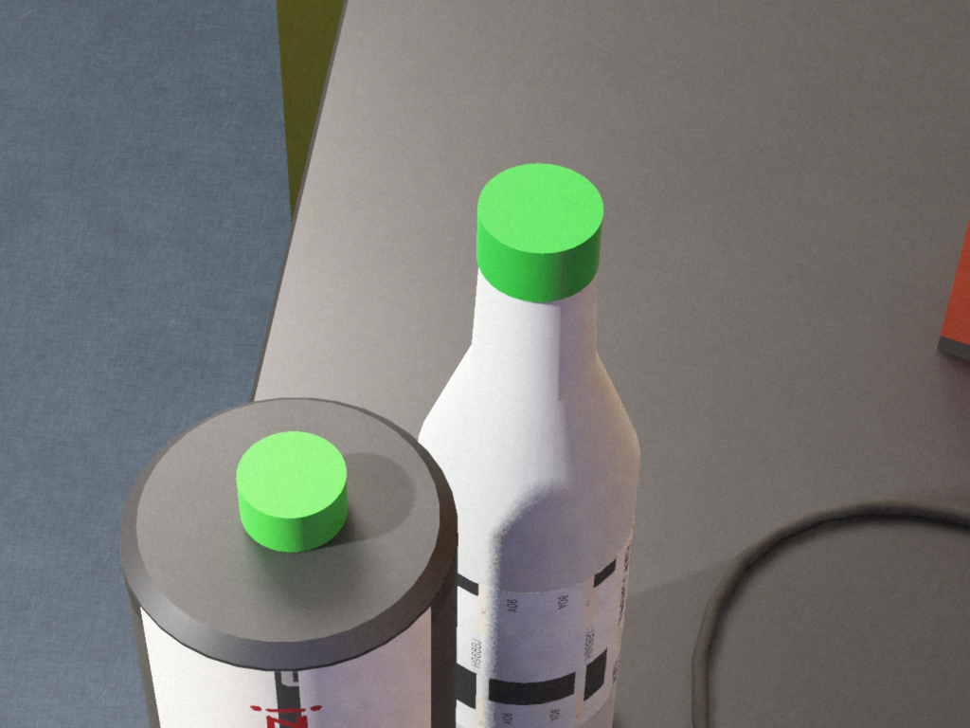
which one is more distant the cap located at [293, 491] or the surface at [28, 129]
surface at [28, 129]
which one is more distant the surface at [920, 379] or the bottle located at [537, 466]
surface at [920, 379]
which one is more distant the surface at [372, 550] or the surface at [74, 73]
surface at [74, 73]
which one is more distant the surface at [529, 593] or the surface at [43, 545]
surface at [43, 545]
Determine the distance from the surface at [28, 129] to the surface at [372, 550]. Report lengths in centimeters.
165.5
